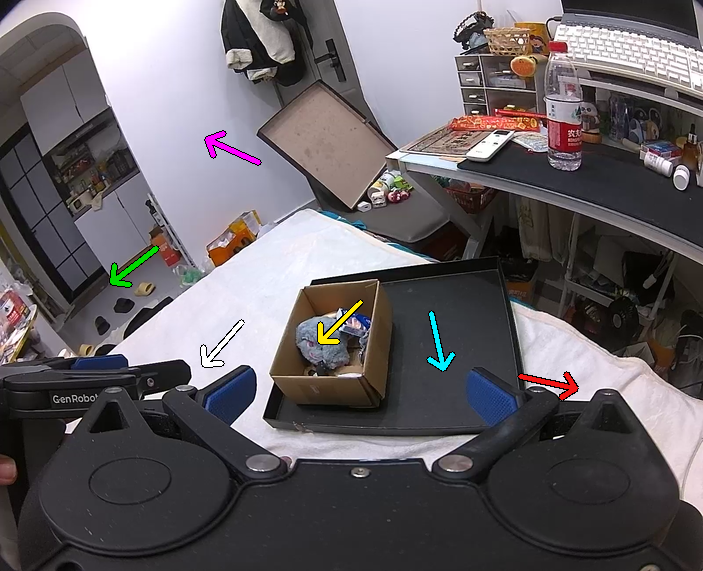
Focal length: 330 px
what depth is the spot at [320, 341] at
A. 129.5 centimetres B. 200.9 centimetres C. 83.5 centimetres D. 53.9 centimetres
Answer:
D
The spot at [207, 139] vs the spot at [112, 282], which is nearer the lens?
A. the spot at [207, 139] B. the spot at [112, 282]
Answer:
A
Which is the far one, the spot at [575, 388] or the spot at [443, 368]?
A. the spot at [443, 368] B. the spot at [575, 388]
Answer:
A
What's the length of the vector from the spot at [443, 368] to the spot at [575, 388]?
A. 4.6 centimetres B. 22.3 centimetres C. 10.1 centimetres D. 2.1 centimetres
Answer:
B
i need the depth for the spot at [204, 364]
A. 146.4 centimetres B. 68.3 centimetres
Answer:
B
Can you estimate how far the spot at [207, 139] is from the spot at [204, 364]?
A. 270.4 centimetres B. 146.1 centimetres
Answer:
B
